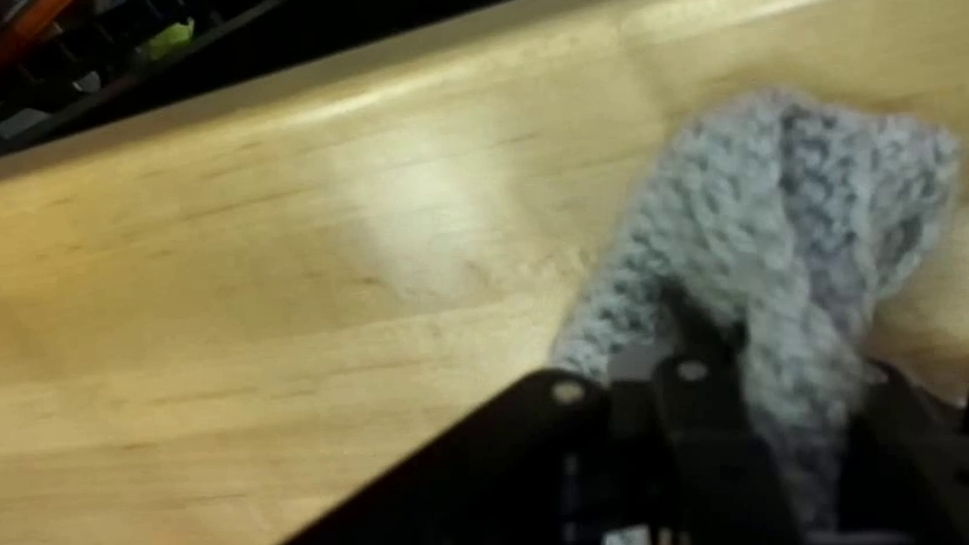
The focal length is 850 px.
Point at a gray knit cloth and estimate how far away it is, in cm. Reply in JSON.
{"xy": [784, 217], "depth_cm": 13.0}
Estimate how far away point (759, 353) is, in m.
0.129
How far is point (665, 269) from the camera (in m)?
0.148
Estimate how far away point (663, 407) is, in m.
0.117
